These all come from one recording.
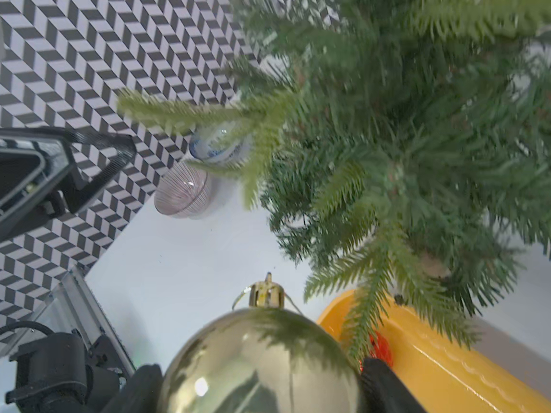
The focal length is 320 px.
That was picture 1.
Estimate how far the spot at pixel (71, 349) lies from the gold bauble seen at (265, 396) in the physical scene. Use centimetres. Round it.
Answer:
about 41 cm
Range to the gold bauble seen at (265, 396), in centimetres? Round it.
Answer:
about 7 cm
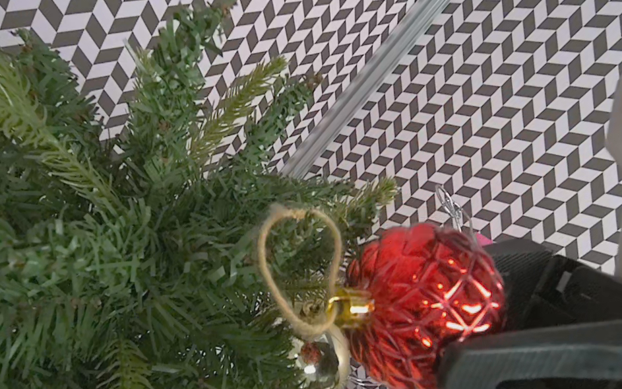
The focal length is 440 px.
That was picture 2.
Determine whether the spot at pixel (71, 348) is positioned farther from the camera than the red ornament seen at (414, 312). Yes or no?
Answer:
yes
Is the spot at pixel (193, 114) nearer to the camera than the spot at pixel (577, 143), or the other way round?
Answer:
the spot at pixel (193, 114)
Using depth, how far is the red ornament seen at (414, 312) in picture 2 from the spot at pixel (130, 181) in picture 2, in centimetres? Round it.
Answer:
about 12 cm
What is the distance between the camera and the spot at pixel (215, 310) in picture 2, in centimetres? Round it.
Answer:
about 19 cm
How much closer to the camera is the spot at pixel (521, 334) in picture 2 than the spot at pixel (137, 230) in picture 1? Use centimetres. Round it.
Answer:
46 cm
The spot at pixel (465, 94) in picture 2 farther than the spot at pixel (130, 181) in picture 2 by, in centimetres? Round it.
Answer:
about 59 cm
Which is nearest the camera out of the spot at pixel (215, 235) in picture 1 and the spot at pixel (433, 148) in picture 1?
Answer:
the spot at pixel (433, 148) in picture 1
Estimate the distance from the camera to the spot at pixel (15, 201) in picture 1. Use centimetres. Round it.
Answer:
about 16 cm
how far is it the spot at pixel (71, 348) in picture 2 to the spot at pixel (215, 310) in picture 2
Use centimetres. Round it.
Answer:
about 6 cm
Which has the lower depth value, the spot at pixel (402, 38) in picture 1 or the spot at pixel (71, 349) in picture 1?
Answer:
the spot at pixel (402, 38) in picture 1
